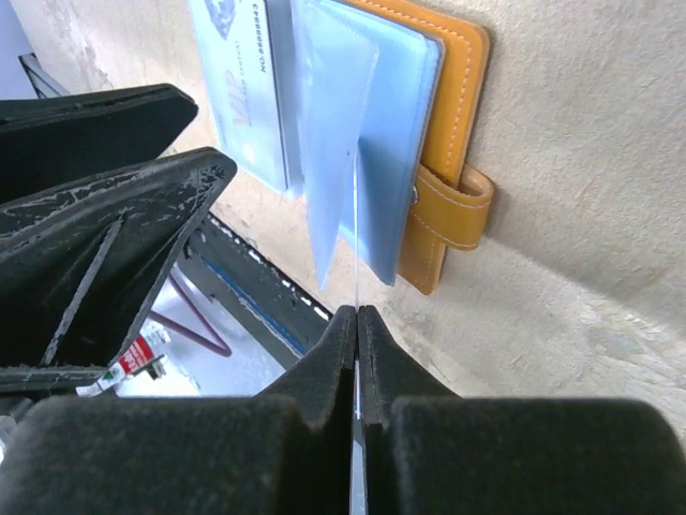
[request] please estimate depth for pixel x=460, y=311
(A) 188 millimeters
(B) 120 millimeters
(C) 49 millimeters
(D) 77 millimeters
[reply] (A)
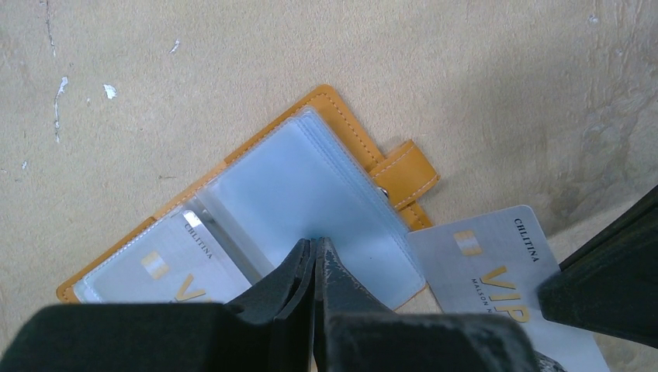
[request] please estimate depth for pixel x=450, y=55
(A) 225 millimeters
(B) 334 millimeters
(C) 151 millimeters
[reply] (C)
